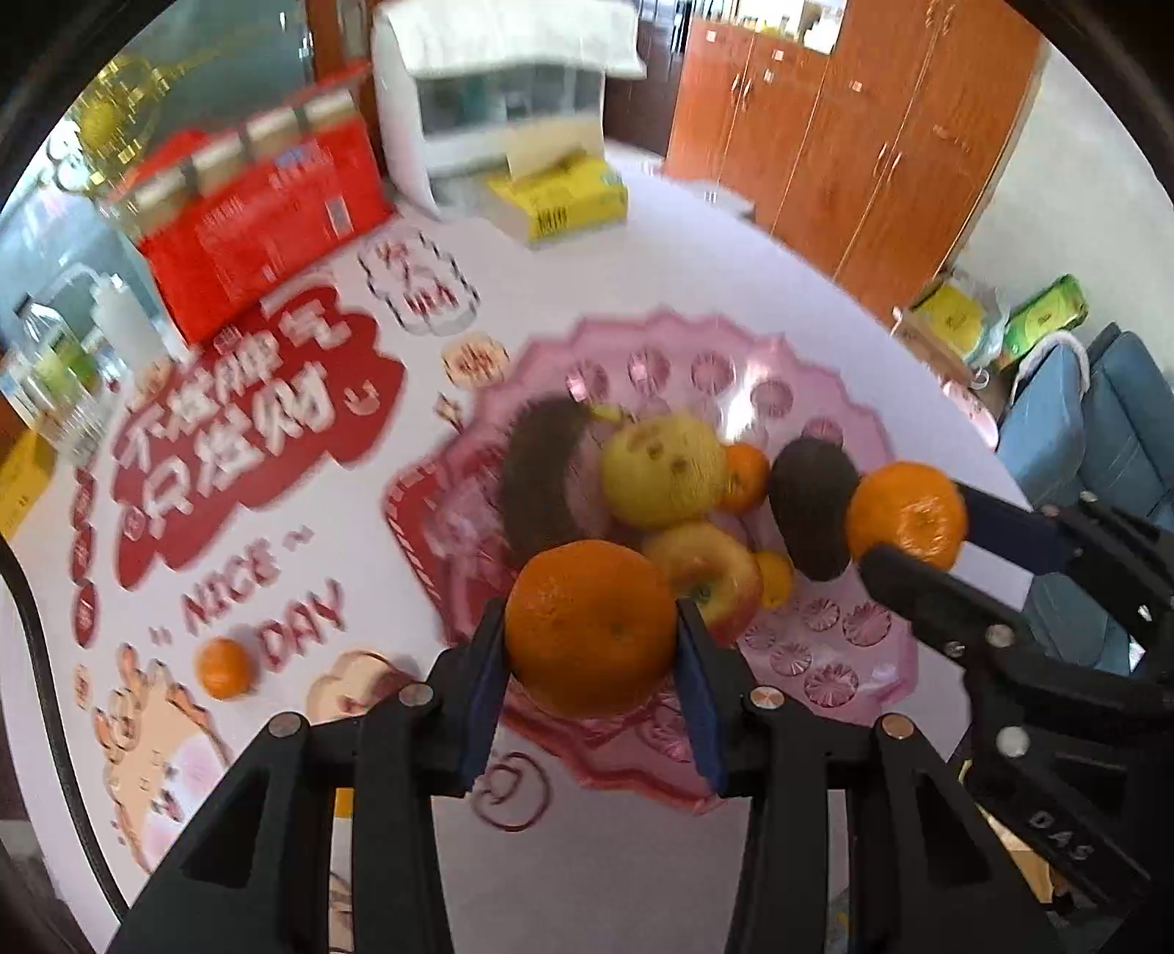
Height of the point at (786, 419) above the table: 4 cm.
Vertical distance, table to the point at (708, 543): 6 cm.
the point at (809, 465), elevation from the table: 7 cm.
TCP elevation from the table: 12 cm.
